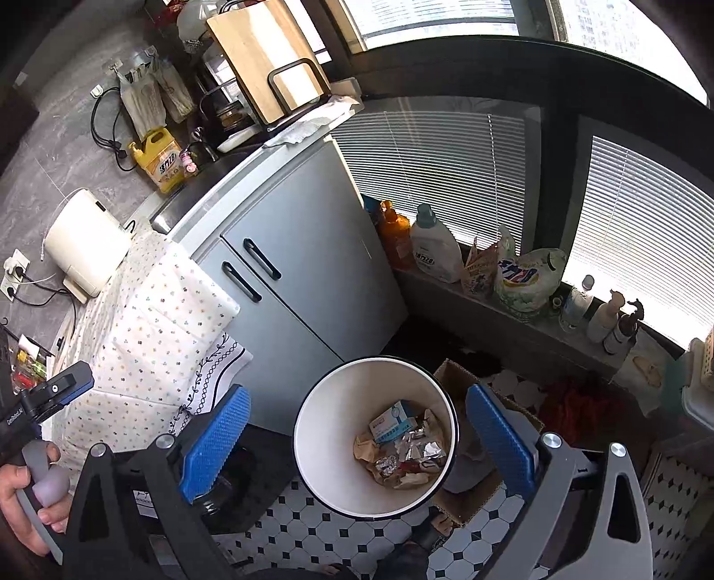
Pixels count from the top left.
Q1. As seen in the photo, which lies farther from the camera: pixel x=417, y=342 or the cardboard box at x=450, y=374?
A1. Pixel x=417, y=342

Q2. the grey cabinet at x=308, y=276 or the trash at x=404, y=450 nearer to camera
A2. The trash

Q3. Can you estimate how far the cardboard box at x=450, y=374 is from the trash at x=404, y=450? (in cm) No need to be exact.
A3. 25 centimeters

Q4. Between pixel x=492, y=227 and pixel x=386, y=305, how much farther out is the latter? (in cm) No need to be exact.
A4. 32 centimeters

